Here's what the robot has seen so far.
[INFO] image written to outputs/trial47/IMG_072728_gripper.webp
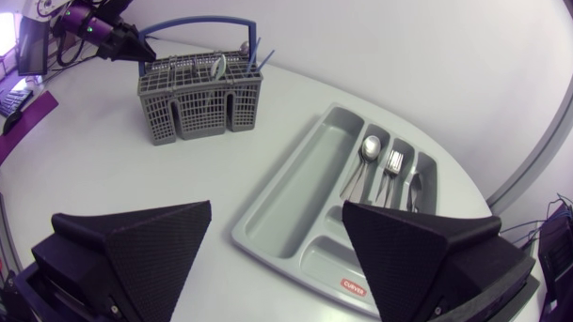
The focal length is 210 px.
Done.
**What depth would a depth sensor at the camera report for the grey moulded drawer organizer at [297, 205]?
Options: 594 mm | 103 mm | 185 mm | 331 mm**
331 mm

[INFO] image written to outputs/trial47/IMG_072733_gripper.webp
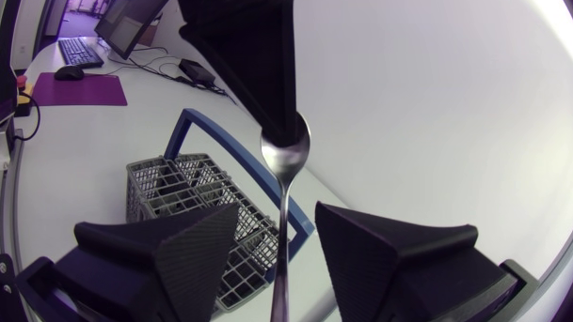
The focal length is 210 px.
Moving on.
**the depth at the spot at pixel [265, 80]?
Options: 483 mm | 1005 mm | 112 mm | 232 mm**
112 mm

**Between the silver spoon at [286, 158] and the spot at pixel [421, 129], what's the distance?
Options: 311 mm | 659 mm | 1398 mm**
659 mm

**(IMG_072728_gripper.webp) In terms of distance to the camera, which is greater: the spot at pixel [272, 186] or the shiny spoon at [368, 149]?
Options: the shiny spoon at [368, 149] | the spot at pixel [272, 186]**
the shiny spoon at [368, 149]

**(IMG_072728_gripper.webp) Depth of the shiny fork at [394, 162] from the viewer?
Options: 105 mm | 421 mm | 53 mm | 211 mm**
421 mm

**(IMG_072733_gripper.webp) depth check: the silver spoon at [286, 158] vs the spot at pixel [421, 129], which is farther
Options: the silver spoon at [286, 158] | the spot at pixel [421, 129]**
the spot at pixel [421, 129]

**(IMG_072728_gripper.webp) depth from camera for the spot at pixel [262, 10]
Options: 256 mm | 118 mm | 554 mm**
554 mm

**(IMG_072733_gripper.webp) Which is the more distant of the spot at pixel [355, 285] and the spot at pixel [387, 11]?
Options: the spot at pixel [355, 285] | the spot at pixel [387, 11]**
the spot at pixel [387, 11]

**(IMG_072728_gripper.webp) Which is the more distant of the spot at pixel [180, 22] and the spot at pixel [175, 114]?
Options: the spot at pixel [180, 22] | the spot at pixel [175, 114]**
the spot at pixel [175, 114]

